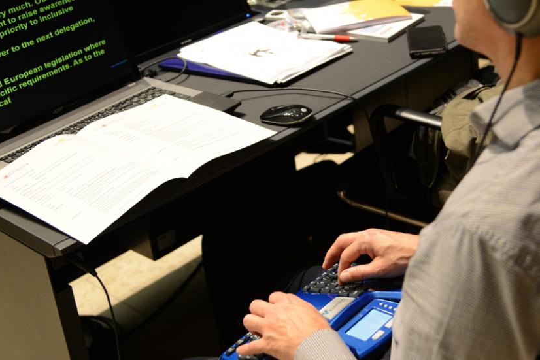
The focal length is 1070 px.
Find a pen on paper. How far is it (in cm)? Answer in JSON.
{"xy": [328, 37], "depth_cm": 175.5}
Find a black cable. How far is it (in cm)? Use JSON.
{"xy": [303, 89], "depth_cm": 160.0}
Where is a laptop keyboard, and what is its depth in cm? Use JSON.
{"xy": [97, 116], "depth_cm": 157.1}
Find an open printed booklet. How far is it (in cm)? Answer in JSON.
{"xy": [117, 163], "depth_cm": 141.0}
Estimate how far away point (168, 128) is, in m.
1.491
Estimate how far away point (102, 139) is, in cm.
147.7
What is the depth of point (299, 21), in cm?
182.2
